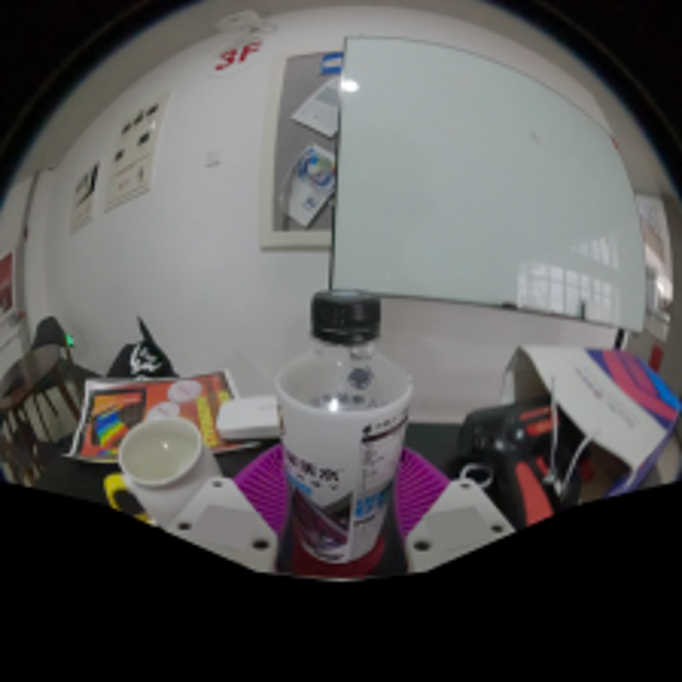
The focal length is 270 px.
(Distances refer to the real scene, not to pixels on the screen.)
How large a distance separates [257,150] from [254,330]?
31.75 inches

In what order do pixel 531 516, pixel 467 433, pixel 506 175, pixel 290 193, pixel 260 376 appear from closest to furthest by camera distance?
pixel 531 516 → pixel 467 433 → pixel 506 175 → pixel 290 193 → pixel 260 376

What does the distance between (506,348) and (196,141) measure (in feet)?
5.754

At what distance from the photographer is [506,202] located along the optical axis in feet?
1.541

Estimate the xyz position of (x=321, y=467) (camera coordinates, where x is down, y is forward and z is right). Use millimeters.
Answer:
(52, 99, -8)

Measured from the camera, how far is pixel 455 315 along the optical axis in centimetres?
100.5

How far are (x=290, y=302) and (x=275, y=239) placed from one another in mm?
272

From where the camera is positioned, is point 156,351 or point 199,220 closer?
point 156,351

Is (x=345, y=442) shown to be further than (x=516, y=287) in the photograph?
No

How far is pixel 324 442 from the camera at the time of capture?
94mm

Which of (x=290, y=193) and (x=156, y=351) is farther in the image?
(x=290, y=193)

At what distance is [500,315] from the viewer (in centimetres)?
97.5

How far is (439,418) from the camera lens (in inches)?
45.89

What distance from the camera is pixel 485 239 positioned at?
504 mm

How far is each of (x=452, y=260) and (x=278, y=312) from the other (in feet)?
2.520

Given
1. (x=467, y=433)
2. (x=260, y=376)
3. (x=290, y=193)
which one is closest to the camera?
(x=467, y=433)

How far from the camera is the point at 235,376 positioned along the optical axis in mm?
1250

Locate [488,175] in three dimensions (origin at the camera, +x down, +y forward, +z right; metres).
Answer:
(-0.387, 0.460, 0.346)

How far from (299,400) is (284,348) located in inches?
42.84

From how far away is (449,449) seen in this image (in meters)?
0.291

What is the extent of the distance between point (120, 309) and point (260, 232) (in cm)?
112.7

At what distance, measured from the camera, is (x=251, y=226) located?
991mm

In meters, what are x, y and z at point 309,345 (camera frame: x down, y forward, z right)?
(0.023, 1.135, -0.138)
